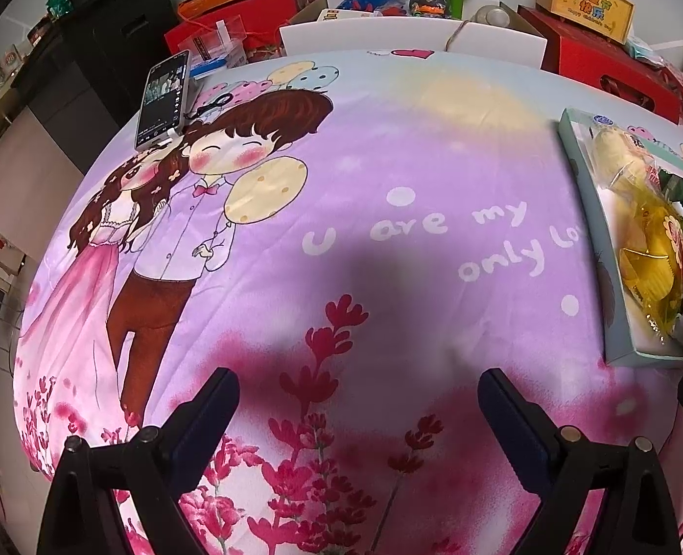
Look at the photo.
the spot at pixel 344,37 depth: 340 millimetres
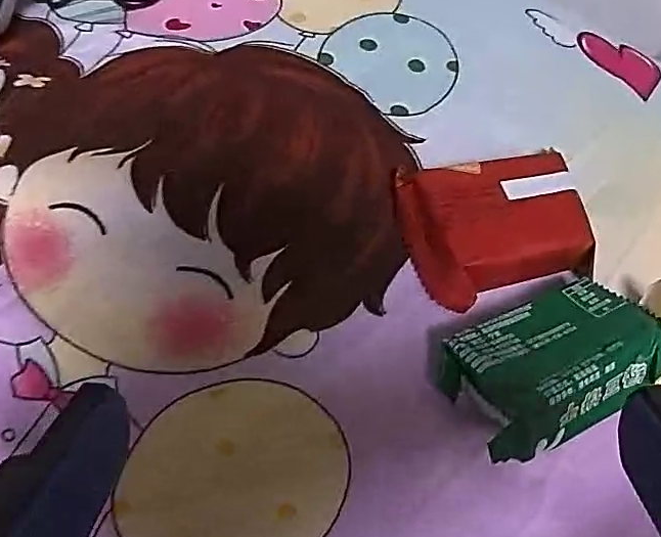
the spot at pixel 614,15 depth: 332 millimetres
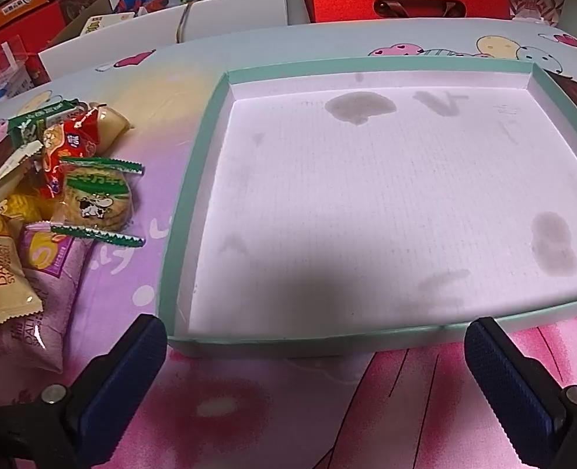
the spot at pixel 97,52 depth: 433 millimetres
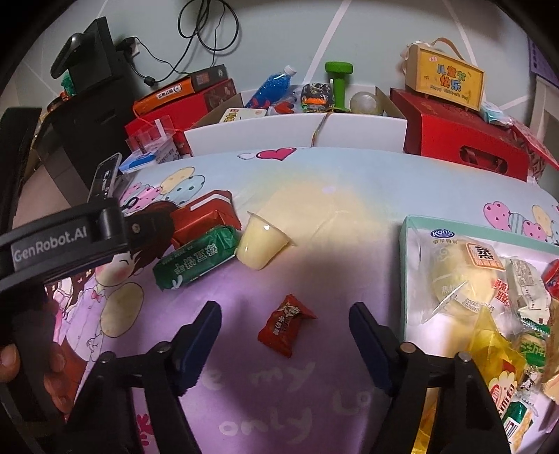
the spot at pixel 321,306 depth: 149 millimetres
